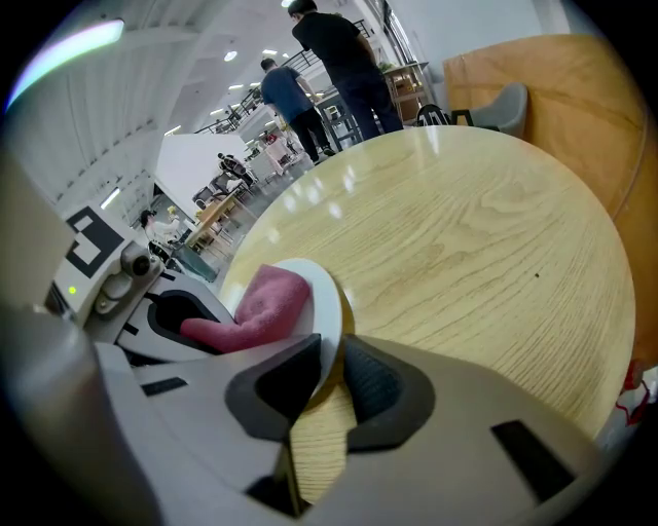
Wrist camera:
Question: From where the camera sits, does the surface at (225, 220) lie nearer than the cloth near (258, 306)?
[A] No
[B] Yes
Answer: A

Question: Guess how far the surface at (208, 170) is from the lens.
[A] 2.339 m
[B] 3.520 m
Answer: B

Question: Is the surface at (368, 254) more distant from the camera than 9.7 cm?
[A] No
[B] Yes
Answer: B

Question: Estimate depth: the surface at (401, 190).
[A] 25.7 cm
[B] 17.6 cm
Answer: B

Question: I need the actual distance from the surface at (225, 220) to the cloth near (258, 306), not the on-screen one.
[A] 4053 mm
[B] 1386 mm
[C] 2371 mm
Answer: A

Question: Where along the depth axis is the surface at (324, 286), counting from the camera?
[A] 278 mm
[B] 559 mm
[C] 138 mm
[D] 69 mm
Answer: C

